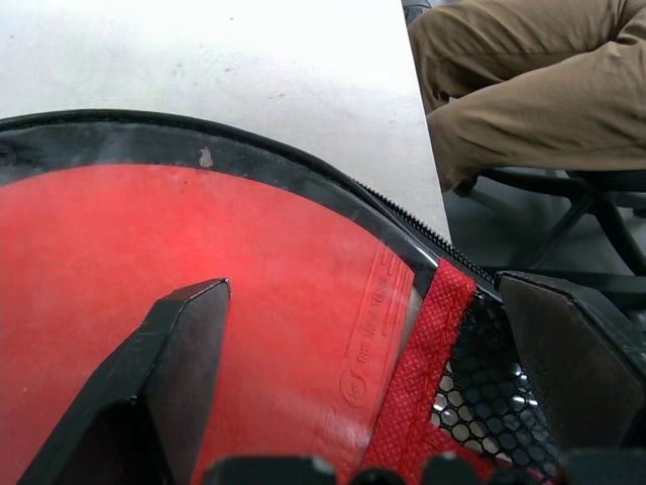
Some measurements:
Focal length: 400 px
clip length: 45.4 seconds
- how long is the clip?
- 45.4 seconds
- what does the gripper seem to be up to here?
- it looks like it's handling a zippered mesh case next to a red paddle, maybe to open or close it.
- Do you think the surface at (186, 195) or the surface at (602, 102) is closer to the camera?
- The surface at (186, 195).
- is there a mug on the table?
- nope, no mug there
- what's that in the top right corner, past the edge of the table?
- it's the legs of someone sitting down in brown trousers.
- Is the surface at (270, 174) out past 70 mm from the camera? Yes or no?
- Yes.
- From the camera, how far is the table tennis paddle at pixel (151, 232)? Give it in millimeters. No need to be exact.
- Roughly 121 mm.
